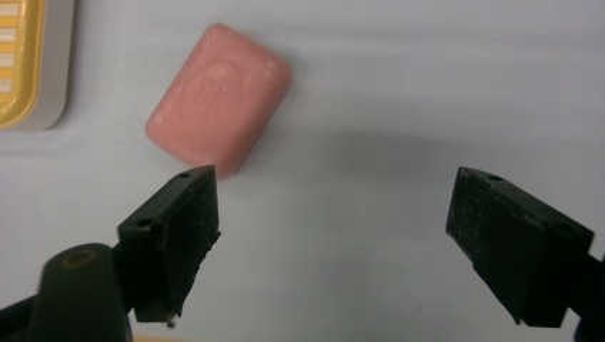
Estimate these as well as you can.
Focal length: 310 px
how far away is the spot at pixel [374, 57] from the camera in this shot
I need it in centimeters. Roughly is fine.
19 centimeters
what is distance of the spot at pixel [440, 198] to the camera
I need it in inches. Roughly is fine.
7 inches
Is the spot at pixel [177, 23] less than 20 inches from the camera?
yep
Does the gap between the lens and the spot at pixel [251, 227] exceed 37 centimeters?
nope
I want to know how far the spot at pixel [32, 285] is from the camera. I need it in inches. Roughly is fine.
8 inches
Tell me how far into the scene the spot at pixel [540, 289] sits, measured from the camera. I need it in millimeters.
67 millimeters
